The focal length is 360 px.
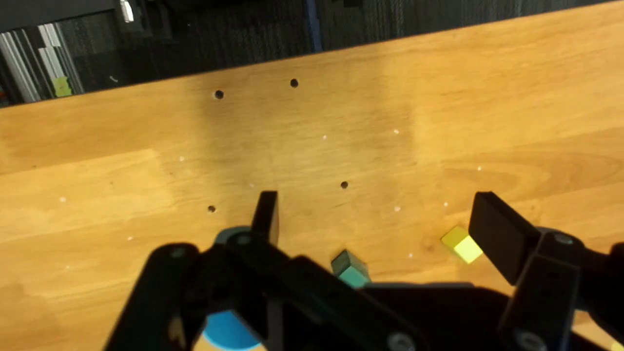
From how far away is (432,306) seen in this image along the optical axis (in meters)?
0.090

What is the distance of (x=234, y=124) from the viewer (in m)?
0.402

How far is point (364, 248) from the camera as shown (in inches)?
18.37

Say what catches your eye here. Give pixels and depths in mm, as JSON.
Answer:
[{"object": "yellow block", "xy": [460, 243], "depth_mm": 450}, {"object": "cup", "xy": [229, 332], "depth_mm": 415}, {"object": "green cube", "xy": [349, 268], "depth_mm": 434}, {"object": "desk", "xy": [302, 127], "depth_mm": 409}]

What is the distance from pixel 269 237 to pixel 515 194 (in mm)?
429

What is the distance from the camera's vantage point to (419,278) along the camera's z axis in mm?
489

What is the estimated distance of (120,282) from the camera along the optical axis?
17.88 inches

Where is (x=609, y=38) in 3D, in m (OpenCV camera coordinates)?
(0.334, -0.157, 0.406)

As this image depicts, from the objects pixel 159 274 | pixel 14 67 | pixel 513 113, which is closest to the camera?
pixel 159 274

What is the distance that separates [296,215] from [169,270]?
0.348 metres

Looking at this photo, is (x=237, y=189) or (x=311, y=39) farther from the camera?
(x=311, y=39)

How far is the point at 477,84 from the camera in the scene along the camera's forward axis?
40.9 centimetres

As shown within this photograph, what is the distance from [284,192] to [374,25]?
2.778ft

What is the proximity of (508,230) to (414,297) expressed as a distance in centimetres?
6.3

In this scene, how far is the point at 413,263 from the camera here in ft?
1.573

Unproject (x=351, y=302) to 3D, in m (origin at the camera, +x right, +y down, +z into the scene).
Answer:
(0.009, 0.029, 0.082)

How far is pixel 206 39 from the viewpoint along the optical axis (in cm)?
105.9

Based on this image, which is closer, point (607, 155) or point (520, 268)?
point (520, 268)
